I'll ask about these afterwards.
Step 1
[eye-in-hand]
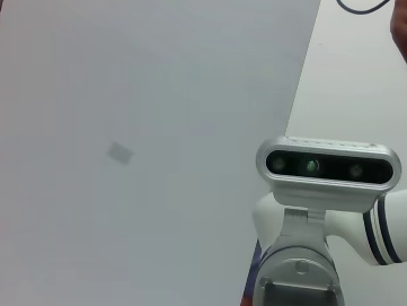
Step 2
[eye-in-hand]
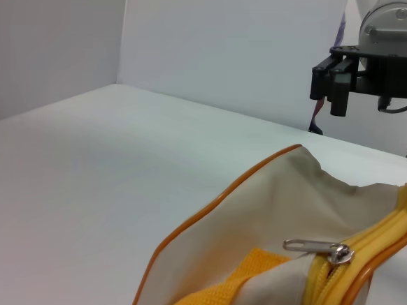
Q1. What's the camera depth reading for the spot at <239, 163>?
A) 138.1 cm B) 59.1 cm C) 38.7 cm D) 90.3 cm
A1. B

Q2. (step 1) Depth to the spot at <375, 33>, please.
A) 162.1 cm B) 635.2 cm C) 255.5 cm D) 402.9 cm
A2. A

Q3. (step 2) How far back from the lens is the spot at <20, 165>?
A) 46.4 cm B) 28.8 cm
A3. A

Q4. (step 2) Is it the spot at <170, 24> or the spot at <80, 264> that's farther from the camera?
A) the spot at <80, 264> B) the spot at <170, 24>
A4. B

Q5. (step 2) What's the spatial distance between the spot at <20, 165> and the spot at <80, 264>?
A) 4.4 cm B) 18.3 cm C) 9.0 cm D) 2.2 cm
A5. B

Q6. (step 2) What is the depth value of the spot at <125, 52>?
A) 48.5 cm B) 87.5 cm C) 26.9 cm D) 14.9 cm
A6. B

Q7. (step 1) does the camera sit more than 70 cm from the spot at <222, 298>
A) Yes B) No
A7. A

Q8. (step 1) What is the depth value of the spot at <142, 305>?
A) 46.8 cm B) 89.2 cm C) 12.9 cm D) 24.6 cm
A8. B

